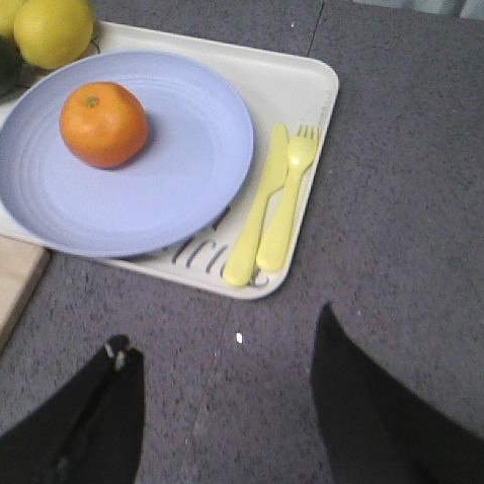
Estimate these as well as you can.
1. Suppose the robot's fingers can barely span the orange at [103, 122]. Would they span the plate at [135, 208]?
no
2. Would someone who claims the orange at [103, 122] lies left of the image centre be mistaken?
no
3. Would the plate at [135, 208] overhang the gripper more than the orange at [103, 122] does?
yes
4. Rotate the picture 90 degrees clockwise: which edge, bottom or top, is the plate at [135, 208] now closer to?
top
